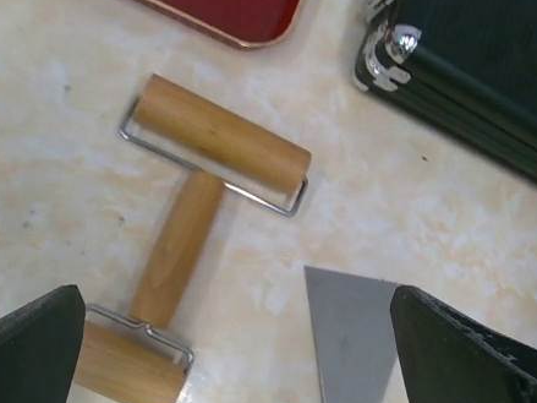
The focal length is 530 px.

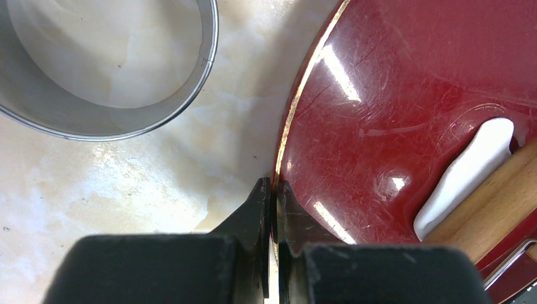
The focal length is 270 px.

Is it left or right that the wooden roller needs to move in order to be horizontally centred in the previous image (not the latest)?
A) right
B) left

A

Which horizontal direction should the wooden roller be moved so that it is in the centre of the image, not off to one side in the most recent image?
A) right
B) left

B

